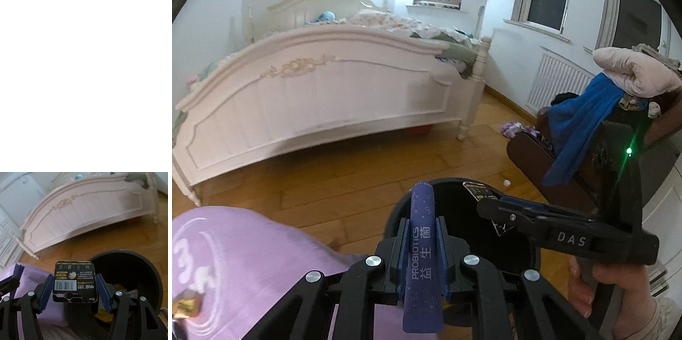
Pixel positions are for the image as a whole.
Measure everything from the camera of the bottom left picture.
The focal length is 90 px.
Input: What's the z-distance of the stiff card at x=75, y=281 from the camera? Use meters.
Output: 0.119 m.
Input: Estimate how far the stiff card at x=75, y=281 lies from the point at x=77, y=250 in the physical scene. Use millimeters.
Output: 999 mm.
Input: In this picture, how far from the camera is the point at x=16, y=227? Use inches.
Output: 81.4 in.
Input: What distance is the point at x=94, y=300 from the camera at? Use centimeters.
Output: 10.7 cm.
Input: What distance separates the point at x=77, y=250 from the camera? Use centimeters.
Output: 111.0 cm.
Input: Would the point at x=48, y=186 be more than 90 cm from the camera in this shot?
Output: Yes.
